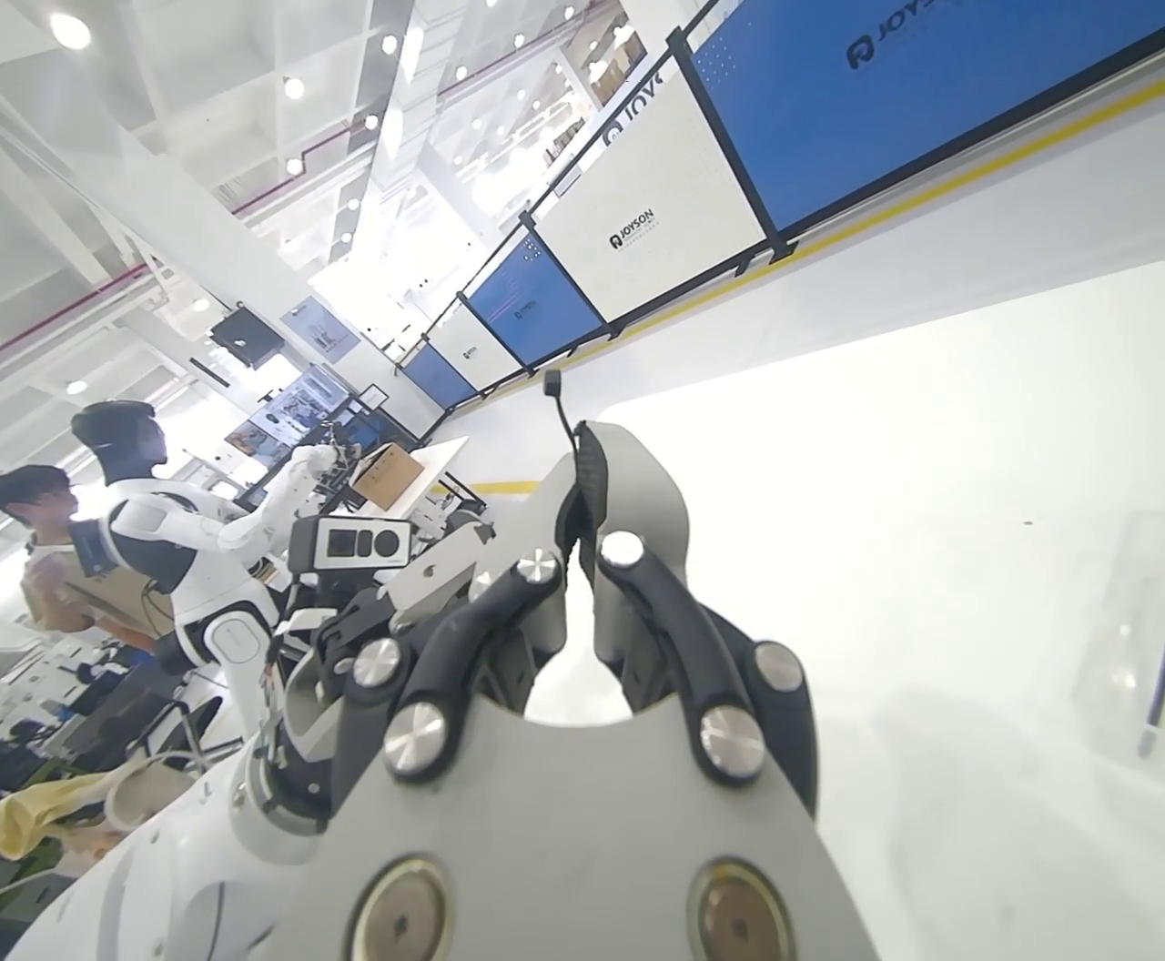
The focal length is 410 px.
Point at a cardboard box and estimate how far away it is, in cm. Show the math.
Location: (386, 471)
Edge pixels: (363, 496), (405, 451)
Size in pixels = √((405 − 363)² + (496 − 451)²) = 62 px
True size ≈ 23.3 cm
Distance = focal length × true size ÷ size in pixels = 410 × 23.3 ÷ 62 = 154.1 cm
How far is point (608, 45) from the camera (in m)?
4.33
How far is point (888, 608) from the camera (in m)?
0.25
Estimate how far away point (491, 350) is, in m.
4.21
